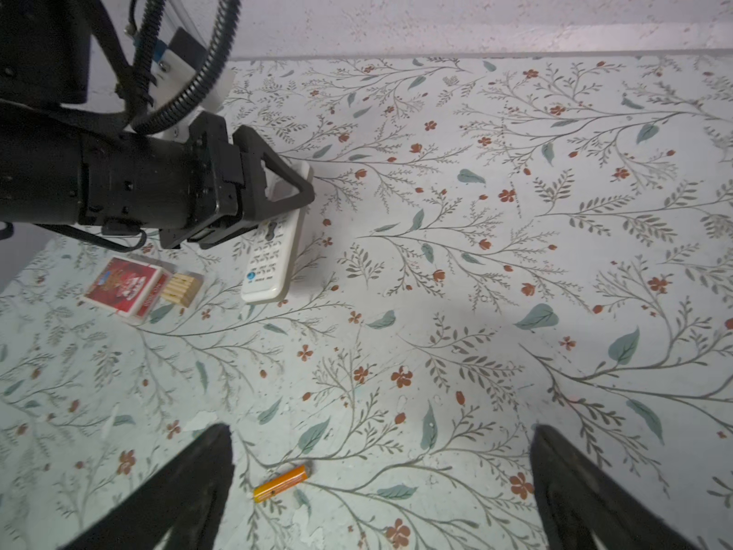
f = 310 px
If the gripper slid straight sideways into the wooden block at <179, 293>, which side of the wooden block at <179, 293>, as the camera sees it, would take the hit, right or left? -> right
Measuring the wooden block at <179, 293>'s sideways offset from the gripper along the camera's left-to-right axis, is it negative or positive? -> negative
